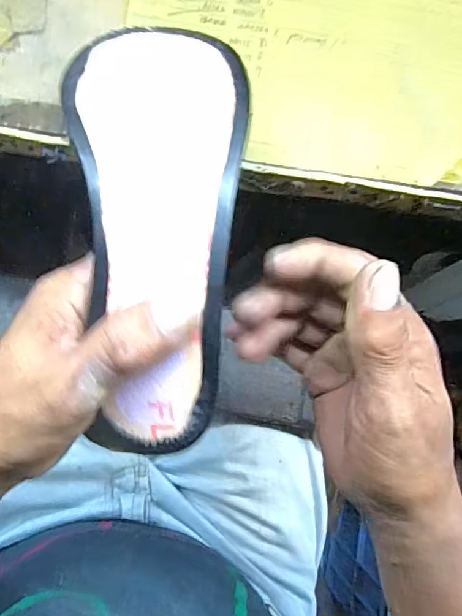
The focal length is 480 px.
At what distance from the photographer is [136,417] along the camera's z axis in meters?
0.21

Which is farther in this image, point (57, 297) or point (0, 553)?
point (0, 553)

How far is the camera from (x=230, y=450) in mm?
402

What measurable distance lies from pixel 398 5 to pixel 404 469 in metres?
0.27

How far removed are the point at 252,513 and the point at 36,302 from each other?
0.942 ft

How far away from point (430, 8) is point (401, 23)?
0.02 metres

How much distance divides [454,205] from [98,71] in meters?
0.21

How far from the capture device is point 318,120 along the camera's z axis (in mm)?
301

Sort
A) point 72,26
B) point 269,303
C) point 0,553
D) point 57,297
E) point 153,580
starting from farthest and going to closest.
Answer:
point 0,553, point 153,580, point 72,26, point 269,303, point 57,297

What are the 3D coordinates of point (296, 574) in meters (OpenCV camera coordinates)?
(0.054, 0.233, 0.415)

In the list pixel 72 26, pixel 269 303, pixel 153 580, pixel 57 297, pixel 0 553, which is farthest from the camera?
pixel 0 553

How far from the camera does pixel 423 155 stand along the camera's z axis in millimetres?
305

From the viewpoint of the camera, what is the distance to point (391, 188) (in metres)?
0.30

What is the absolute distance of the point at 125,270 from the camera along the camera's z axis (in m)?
0.20

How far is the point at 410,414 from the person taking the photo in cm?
21.9

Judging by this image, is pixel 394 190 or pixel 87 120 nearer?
pixel 87 120

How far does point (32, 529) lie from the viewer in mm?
376

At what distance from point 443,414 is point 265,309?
9.3cm

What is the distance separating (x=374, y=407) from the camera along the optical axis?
219 millimetres

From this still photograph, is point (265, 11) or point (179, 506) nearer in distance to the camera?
point (265, 11)

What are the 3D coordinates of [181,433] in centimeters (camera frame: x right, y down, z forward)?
(-2.3, 5.7, 20.9)

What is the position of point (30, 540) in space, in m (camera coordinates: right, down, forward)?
(-0.170, 0.198, 0.372)

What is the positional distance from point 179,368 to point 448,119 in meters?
0.23
